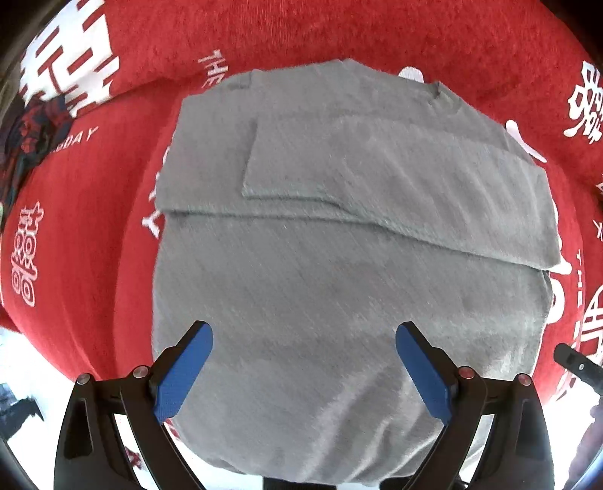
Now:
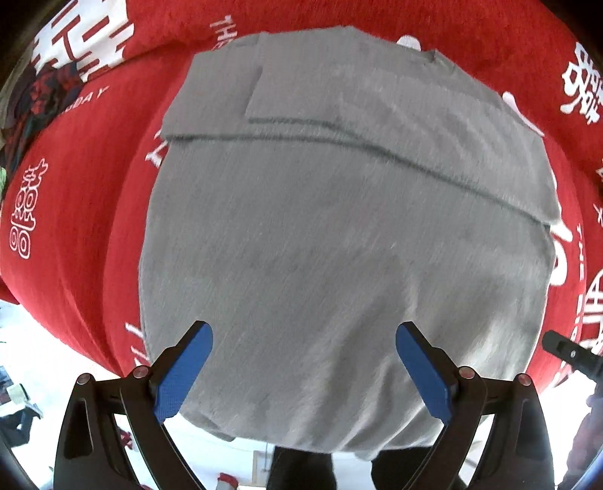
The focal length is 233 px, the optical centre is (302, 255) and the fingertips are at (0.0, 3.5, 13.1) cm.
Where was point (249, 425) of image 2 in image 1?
[265, 470]
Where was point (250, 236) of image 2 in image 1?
[258, 325]
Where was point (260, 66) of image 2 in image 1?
[255, 120]
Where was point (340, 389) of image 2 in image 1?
[345, 443]
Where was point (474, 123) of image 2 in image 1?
[481, 177]
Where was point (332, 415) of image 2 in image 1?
[338, 460]
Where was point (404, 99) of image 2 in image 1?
[410, 159]
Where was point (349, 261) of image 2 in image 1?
[354, 345]
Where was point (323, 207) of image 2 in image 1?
[330, 292]
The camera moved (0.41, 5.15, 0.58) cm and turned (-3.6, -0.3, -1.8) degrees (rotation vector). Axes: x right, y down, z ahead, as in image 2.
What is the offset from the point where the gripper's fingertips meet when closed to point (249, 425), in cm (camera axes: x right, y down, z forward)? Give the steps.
In image 1: (265, 470)
Lens distortion: too large to triangulate
Estimated depth ~ 16.1 cm
Right of the camera ~ -4.7 cm
Down from the camera ~ 15.0 cm
From the fingertips = (right, down, depth) - fingertips = (-4.7, 15.0, 16.1) - (0.0, 3.5, 13.1) = (-4.7, 11.5, 3.0) cm
Between the fingers? no
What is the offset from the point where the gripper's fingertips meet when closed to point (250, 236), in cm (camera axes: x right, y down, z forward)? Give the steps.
In image 1: (258, 325)
Lens distortion: small
Corrected for the turn = (258, 325) rotated by (3.6, 0.3, 1.8) degrees = (258, 308)
Disparity in y = 308 - 236 = 72 px
Pixels from centre = 308 - 255 = 53 px
Depth = (focal length * move down - pixels from centre * move ahead) / disparity = (233 * 5.15 - 53 * 0.58) / 72 = (1199.95 - 30.74) / 72 = 1169.21 / 72 = 16.2 cm
Right of the camera = (x - centre x) * depth / focal length = (250 - 302) * 16.2 / 233 = -3.6 cm
Down from the camera = (y - centre y) * depth / focal length = (236 - 255) * 16.2 / 233 = -1.3 cm
From the fingertips = (right, down, depth) - fingertips = (-3.6, -1.3, 16.2) - (0.0, 3.5, 13.1) = (-3.6, -4.8, 3.1) cm
Between the fingers? no
